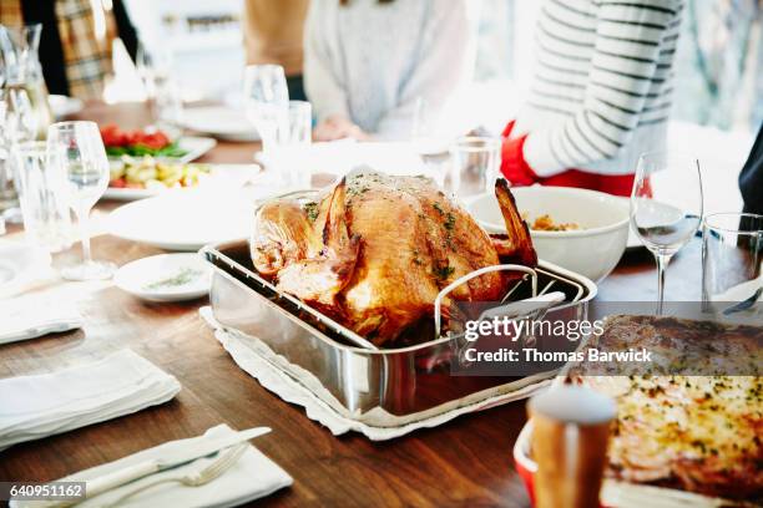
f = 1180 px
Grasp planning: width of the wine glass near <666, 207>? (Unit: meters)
0.090
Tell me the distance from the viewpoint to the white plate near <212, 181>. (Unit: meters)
2.181
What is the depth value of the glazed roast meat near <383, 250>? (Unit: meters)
1.384
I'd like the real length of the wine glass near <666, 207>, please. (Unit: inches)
8.3
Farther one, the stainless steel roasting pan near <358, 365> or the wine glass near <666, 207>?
wine glass
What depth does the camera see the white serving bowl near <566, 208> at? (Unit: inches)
70.7
